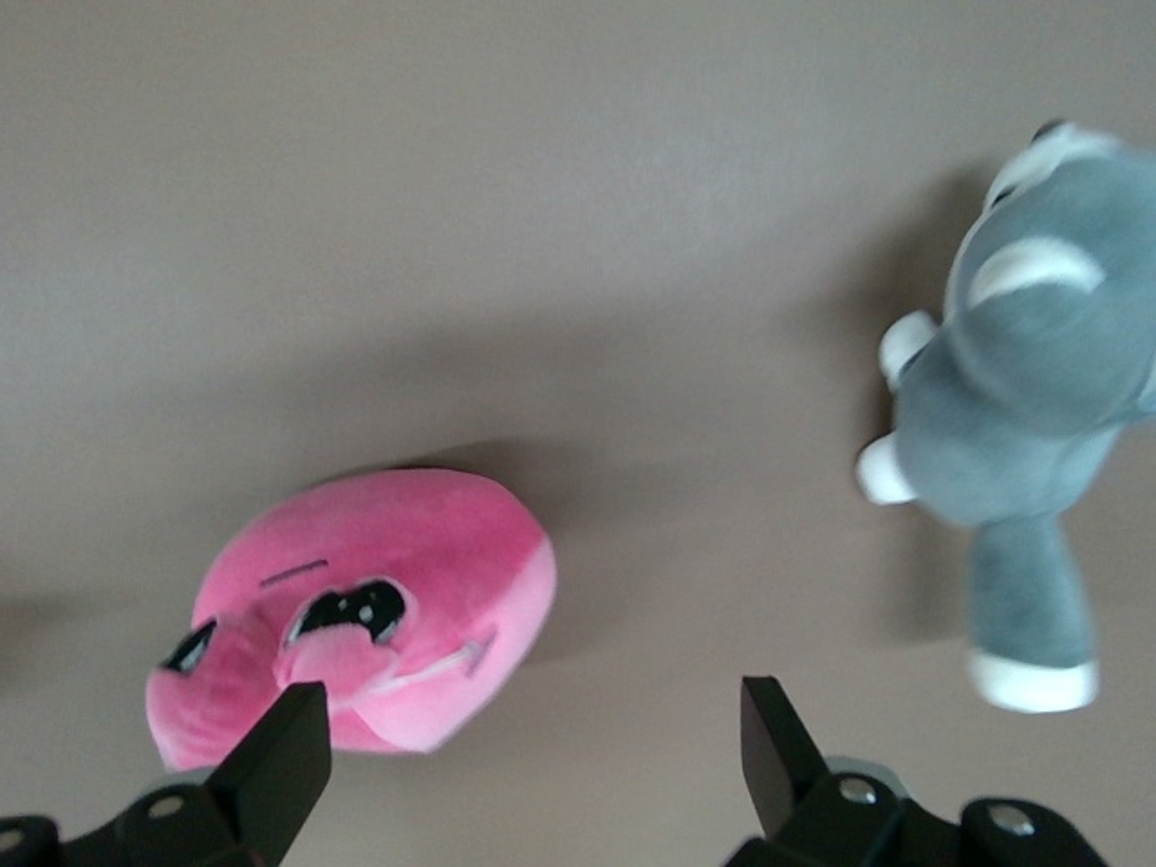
Operator: In the real world, how wide is the pink toy, in cm?
Robot: 16.9 centimeters.
Operator: Report the depth value at the pink toy. Use cm.
Robot: 28.2 centimeters.
